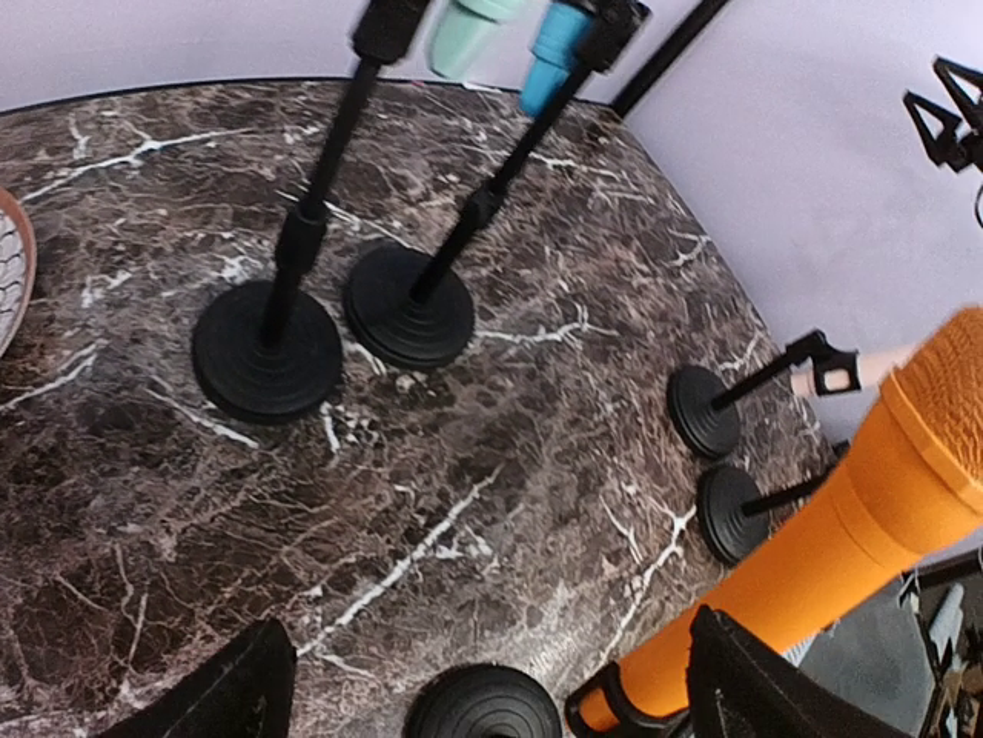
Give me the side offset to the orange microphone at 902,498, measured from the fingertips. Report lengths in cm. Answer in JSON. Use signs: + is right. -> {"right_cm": 9.5}
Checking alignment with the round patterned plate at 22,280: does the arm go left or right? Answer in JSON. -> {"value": "left"}
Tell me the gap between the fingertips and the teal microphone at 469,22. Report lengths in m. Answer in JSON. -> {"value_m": 0.205}
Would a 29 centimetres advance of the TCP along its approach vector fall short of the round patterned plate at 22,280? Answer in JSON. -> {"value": false}
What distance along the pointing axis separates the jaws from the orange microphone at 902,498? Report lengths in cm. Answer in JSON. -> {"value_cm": 1.0}
